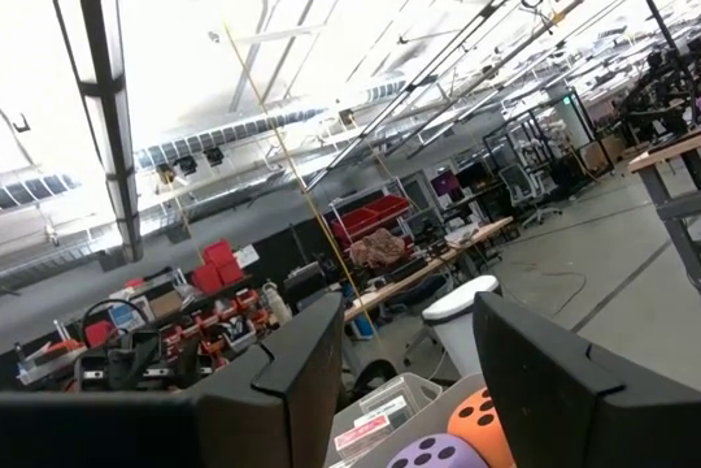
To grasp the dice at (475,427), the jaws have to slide right.
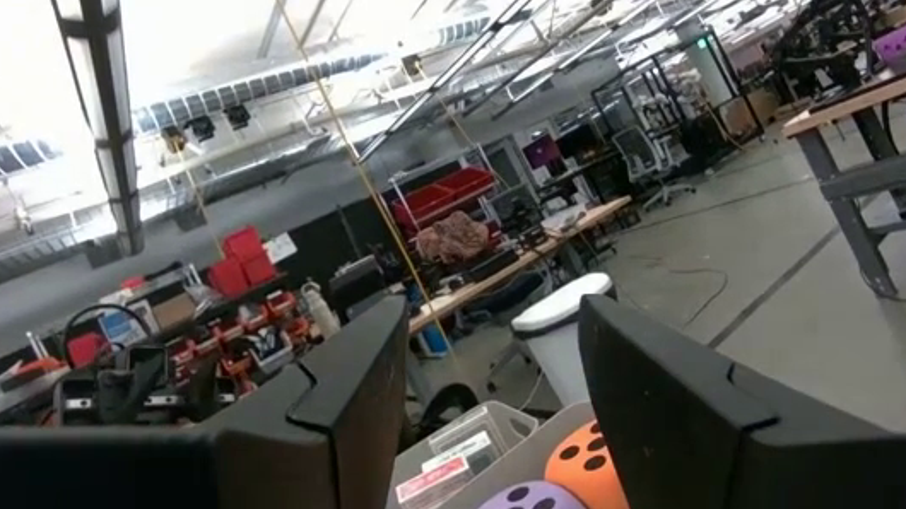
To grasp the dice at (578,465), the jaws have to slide right.
